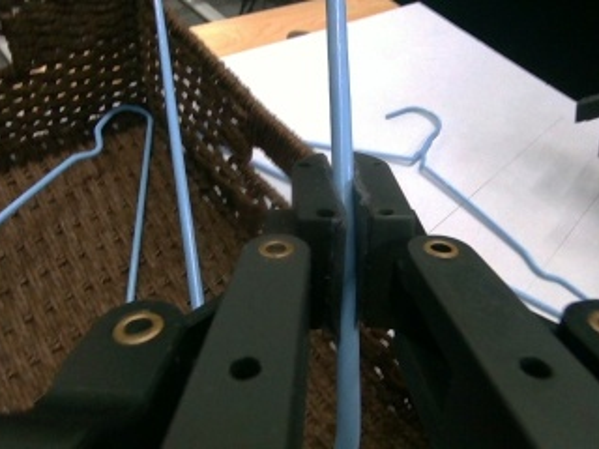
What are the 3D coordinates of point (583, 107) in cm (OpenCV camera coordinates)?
(29.3, -12.1, 40.9)

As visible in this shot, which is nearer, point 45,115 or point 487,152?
point 45,115

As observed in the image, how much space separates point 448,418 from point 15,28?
32.2cm

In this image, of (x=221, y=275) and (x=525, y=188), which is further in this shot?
(x=525, y=188)

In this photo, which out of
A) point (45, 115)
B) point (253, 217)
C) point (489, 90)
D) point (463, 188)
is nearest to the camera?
point (253, 217)

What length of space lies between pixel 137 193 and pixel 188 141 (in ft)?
0.184

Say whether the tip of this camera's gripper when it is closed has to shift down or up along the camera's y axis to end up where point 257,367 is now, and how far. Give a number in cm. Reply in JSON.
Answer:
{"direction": "down", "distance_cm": 2.4}

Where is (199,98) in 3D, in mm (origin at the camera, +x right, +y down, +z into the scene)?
(-69, -88, 284)

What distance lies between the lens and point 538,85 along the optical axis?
1.905ft

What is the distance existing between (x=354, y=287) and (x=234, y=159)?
20.2 cm

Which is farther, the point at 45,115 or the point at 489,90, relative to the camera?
the point at 489,90

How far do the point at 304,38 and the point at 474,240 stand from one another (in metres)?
0.337

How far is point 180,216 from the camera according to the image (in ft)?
0.973

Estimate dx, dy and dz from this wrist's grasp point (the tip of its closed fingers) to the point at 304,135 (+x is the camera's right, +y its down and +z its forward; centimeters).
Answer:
(-0.2, -8.4, 29.8)

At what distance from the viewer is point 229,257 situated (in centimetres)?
29.9

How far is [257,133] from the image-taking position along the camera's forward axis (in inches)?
9.81

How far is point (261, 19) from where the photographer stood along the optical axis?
22.54 inches

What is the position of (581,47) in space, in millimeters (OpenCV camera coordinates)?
(556, -349, 781)

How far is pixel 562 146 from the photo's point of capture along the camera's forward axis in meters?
0.494

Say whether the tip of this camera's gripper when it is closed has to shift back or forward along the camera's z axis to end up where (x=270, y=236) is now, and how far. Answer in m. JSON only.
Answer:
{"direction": "back", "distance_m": 0.023}

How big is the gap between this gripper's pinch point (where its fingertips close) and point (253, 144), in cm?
16.0

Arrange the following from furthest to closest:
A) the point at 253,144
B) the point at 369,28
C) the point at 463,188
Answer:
the point at 369,28 → the point at 463,188 → the point at 253,144

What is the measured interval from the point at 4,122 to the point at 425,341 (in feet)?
1.115

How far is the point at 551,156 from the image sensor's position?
1.561 feet

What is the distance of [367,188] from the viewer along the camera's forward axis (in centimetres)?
9.7

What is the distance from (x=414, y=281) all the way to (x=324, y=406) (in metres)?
0.200

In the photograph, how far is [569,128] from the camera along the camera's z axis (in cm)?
52.5
